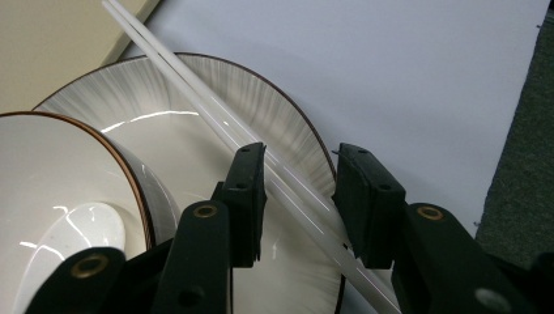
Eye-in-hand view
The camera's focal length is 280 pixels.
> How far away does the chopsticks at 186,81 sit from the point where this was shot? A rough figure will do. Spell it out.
Seventeen centimetres
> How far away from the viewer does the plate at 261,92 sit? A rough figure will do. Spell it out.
Eighteen centimetres
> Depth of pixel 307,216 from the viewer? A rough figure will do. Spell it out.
Twelve centimetres
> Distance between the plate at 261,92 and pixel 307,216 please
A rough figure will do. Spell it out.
Nine centimetres
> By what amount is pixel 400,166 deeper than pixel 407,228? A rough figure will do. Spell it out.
Eleven centimetres
